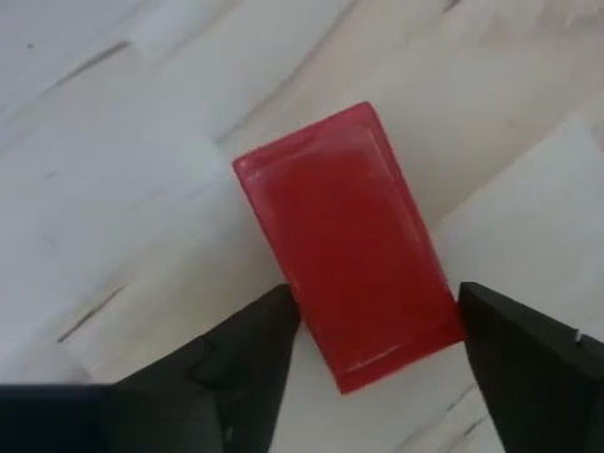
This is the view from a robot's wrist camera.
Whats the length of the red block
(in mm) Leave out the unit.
60
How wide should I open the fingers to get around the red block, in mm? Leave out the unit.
33
